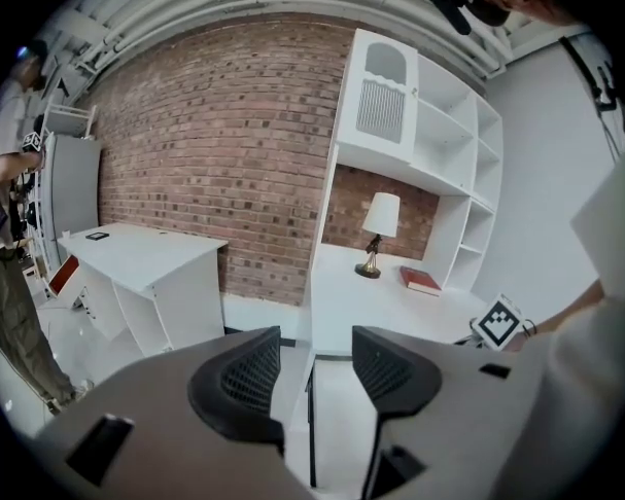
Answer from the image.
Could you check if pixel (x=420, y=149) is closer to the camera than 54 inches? yes
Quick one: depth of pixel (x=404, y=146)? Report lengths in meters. Roughly 0.472 meters from the viewpoint.
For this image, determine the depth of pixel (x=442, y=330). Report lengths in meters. It's roughly 0.379 meters from the lens.
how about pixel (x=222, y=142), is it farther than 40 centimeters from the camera yes
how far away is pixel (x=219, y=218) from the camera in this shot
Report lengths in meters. 0.865 meters or so.
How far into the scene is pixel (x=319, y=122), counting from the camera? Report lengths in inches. I'd estimate 28.3 inches.
